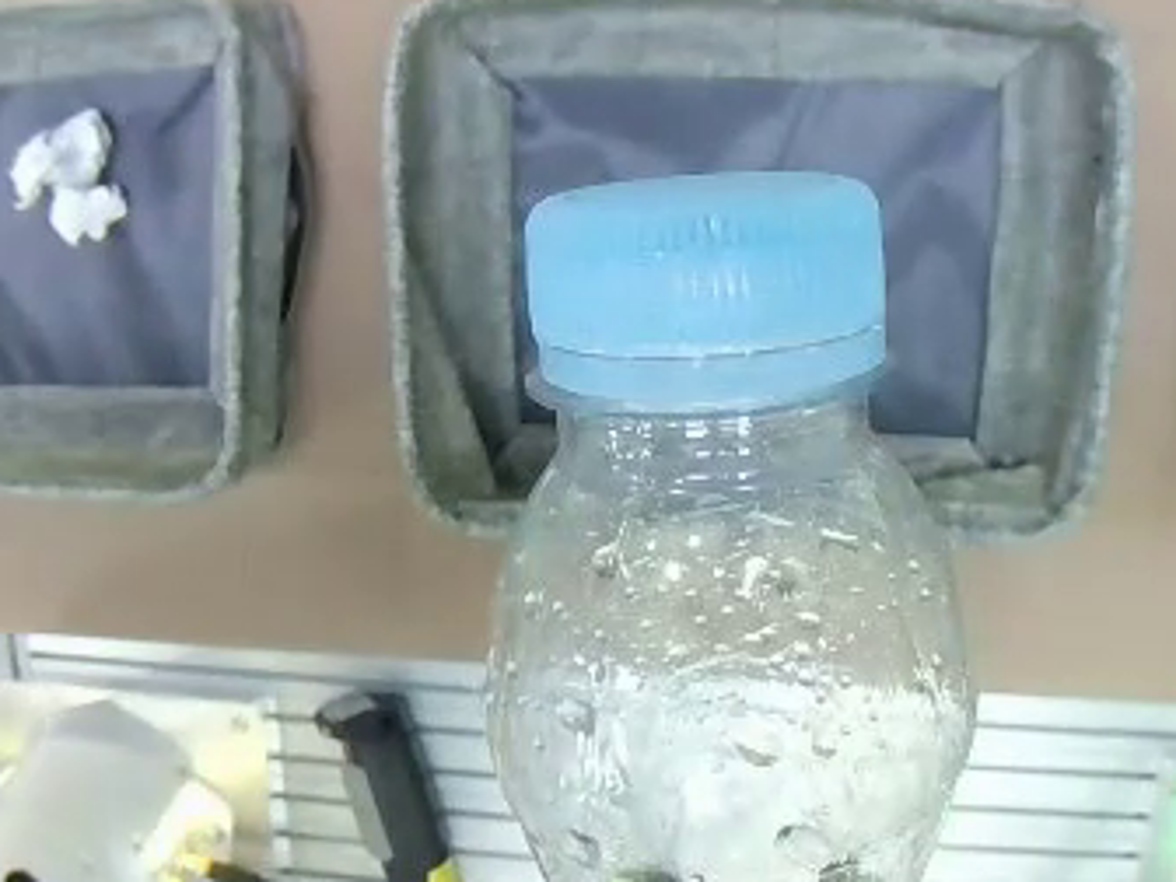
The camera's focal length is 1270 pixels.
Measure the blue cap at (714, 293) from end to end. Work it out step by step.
Real size ≈ 2.9 cm
Endpoints: (531, 304), (884, 283)
Size in the image = √((884 - 531)² + (304 - 283)²) = 354 px
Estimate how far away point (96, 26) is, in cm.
50.2
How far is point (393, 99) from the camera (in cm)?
44.2
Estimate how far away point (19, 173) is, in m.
0.50
